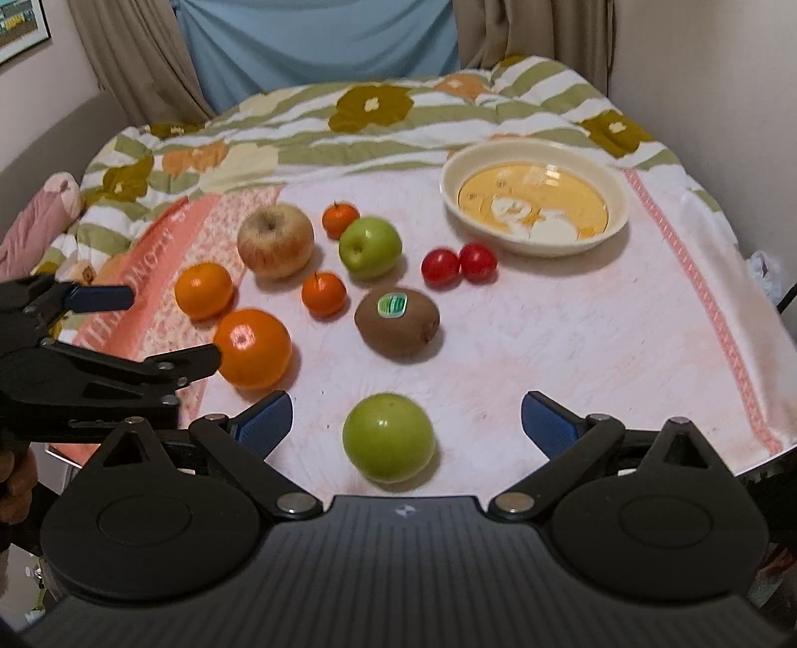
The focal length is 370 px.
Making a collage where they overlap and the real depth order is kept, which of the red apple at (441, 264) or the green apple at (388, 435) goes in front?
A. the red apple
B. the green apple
B. the green apple
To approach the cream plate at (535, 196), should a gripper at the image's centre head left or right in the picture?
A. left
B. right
B. right
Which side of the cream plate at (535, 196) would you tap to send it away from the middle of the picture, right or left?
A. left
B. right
A. left
